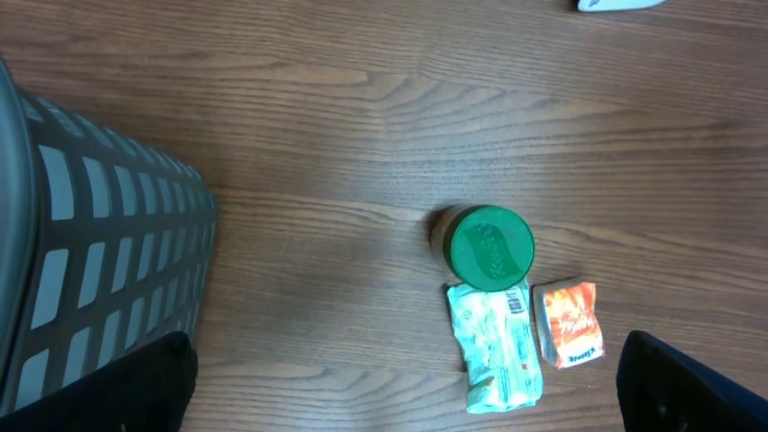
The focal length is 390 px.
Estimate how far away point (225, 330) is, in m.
0.371
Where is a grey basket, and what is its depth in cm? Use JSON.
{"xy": [108, 221], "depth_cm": 15.6}
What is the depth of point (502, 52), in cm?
37.3
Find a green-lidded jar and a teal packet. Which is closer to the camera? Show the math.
Green-lidded jar: at (484, 244), depth ≈ 29.4 cm
Teal packet: at (489, 313), depth ≈ 35.7 cm
Depths: 29.4 < 35.7
Closer to the camera: green-lidded jar
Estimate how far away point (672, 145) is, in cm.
38.6
